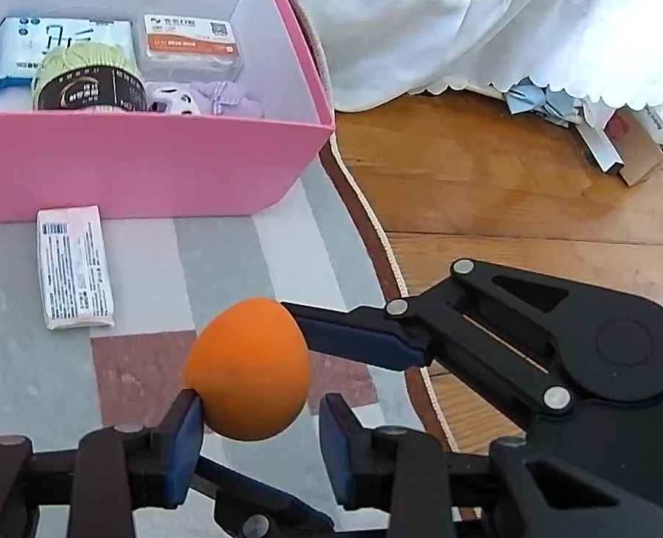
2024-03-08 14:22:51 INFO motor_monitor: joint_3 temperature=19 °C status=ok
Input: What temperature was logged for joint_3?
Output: The logged temperature for joint_3 was 19 °C.
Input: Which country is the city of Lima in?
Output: Peru
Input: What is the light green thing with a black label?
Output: It looks like a ball of yarn with a black paper band.
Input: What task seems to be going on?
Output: Tidying items into a box
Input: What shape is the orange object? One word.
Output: Egg-shaped
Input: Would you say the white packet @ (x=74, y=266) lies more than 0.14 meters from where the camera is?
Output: Yes.
